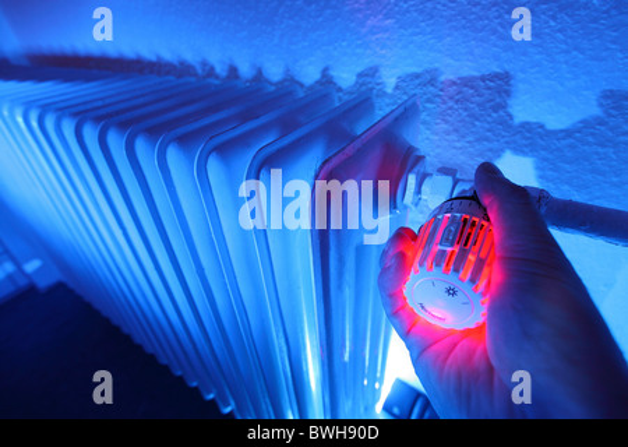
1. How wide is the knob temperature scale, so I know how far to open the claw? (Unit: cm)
The knob temperature scale is roughly 4.1 centimeters across.
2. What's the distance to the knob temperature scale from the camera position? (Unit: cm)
Seen from the camera, the knob temperature scale lies at a depth of 19.5 centimeters.
